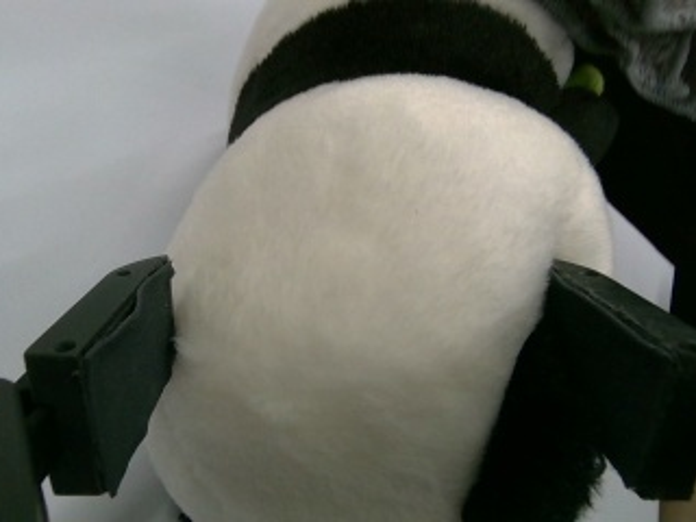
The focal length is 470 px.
The spot at column 227, row 118 lies at roughly twenty-six centimetres from the camera.
From the lens, the spot at column 370, row 201 is about nine centimetres away.
Looking at the spot at column 148, row 129 and the spot at column 244, row 194, the one further back is the spot at column 148, row 129.
The spot at column 344, row 373 is at a depth of eight centimetres.
Relative to the camera, the spot at column 668, row 481 sits at a depth of seven centimetres.
Between the spot at column 370, row 201 and the spot at column 414, row 294, the distance is two centimetres.
